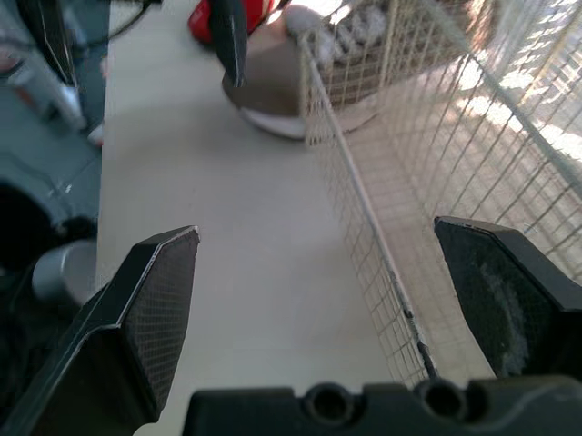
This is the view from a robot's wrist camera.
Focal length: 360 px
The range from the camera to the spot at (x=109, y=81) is 39 centimeters.
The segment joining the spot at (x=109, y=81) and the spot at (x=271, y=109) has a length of 21 centimeters.
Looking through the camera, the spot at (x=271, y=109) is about 31 centimeters away.
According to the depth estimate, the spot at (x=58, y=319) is 36 centimeters from the camera.
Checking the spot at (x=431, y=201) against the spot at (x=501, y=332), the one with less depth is the spot at (x=501, y=332).
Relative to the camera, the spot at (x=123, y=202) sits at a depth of 30 centimeters.
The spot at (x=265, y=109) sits 31 centimeters from the camera.
